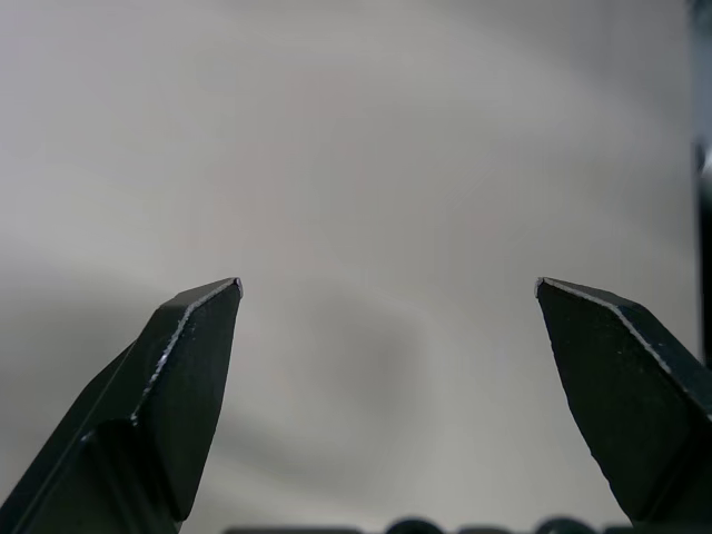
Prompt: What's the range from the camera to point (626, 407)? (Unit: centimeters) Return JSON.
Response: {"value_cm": 6.9}

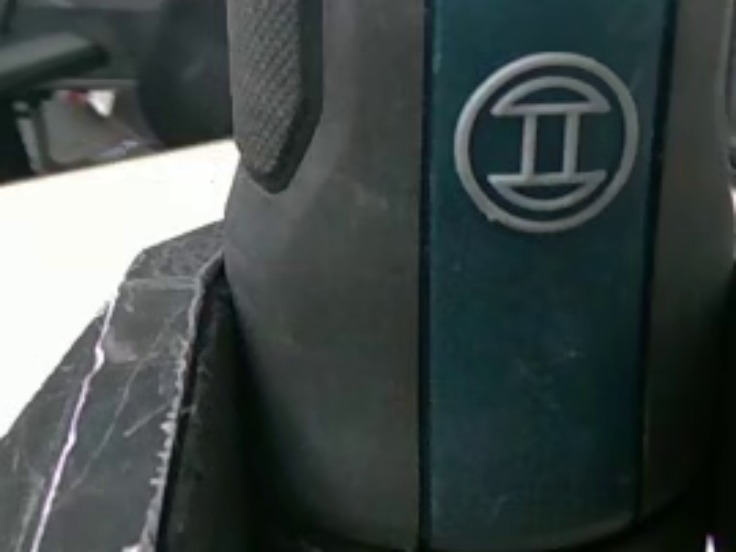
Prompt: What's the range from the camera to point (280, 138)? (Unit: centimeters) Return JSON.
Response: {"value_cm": 6.9}

